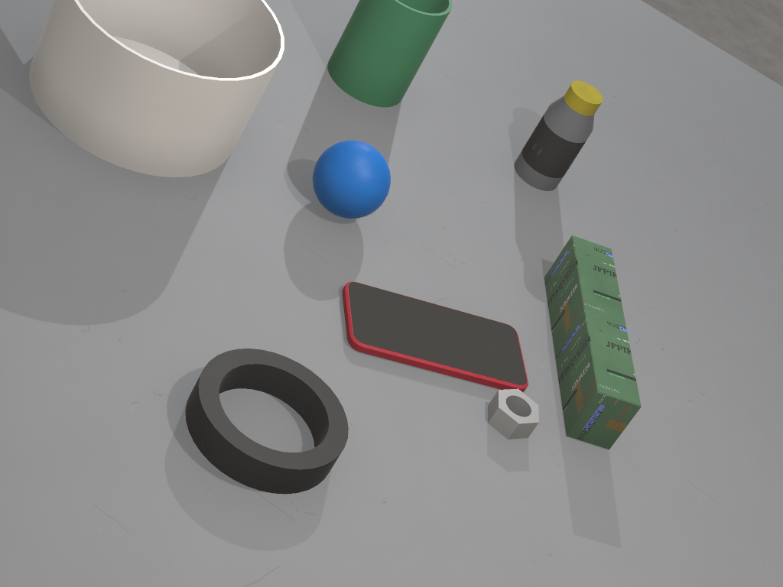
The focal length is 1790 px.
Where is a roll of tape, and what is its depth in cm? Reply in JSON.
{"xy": [250, 454], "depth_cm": 111.1}
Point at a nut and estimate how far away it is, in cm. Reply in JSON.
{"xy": [513, 413], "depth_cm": 126.5}
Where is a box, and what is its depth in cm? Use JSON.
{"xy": [591, 344], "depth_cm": 131.1}
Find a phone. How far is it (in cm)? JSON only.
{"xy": [433, 337], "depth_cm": 130.4}
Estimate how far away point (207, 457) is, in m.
1.13
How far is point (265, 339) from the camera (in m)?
1.24
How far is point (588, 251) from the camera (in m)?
1.40
